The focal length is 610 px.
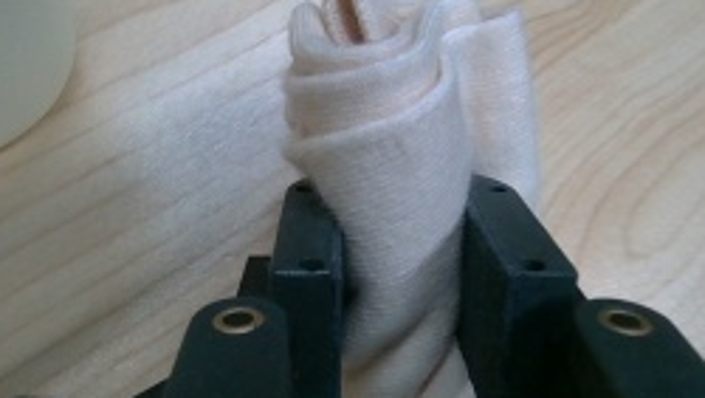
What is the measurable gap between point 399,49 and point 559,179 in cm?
7.5

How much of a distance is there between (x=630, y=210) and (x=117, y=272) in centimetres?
11.6

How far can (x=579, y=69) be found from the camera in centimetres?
16.0

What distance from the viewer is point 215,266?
0.392ft

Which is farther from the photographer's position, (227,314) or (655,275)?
(655,275)

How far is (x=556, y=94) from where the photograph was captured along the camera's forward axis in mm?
155

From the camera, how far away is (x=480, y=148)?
0.11 meters

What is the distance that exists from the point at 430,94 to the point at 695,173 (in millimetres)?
103

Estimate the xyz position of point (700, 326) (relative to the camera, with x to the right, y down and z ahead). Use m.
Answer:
(0.079, 0.029, 0.141)

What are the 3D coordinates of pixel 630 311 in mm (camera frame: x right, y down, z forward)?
(33, 13, 73)

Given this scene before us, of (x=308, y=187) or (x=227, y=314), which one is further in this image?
(x=308, y=187)

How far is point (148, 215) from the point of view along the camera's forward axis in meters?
0.12

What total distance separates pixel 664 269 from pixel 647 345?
87mm

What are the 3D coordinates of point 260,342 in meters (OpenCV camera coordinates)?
(-0.010, 0.016, 0.067)

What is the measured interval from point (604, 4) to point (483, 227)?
0.12 m

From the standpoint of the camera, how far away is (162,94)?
130 mm

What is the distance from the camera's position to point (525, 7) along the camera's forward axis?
0.16m

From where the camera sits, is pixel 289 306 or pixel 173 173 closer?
pixel 289 306

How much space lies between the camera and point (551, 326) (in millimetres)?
76

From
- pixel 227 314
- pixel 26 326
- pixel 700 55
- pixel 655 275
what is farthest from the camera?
pixel 700 55

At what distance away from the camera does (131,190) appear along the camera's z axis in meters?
0.12

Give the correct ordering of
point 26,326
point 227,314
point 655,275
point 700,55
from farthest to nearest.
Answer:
1. point 700,55
2. point 655,275
3. point 26,326
4. point 227,314
